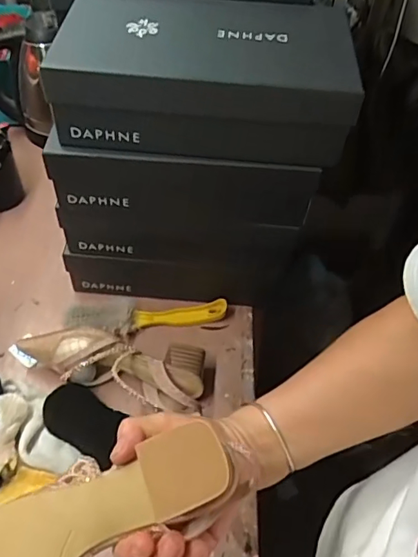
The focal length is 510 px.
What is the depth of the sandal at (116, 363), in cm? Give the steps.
Edges: (9, 346), (200, 406)
Actual size: about 25.5 cm
Size in the image = sqrt((200 - 9)^2 + (406 - 346)^2) = 200 px
Distance = focal length * actual size / size in the image = 510 * 25.5 / 200 = 65.0 cm
